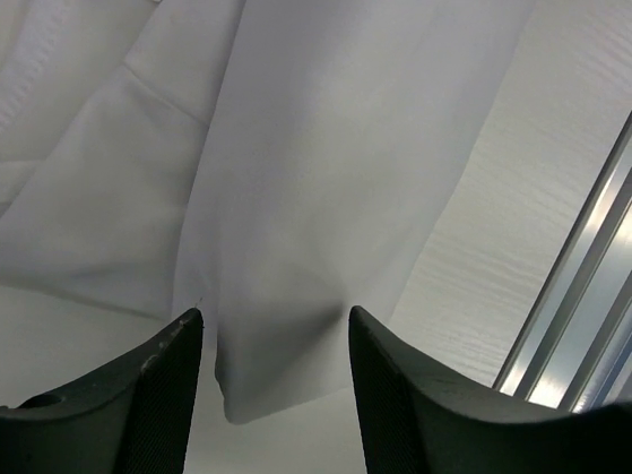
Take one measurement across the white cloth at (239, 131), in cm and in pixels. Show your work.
True size ≈ 16.1 cm
Edges: (26, 23), (431, 228)
Size in pixels = √((431 − 26)² + (228 − 23)²) = 454 px
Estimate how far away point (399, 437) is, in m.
0.087
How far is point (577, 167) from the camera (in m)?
0.206
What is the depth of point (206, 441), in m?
0.202
